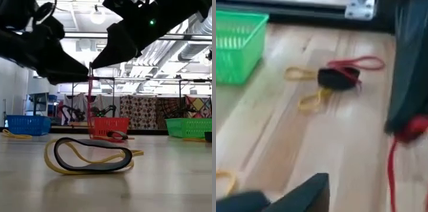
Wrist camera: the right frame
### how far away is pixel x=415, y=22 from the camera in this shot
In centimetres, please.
11.6 centimetres

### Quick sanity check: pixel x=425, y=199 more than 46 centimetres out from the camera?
no

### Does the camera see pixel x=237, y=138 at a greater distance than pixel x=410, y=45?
yes

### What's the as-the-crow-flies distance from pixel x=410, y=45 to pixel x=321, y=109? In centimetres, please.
26.1 centimetres

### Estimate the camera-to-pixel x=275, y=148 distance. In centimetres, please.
31.6 centimetres

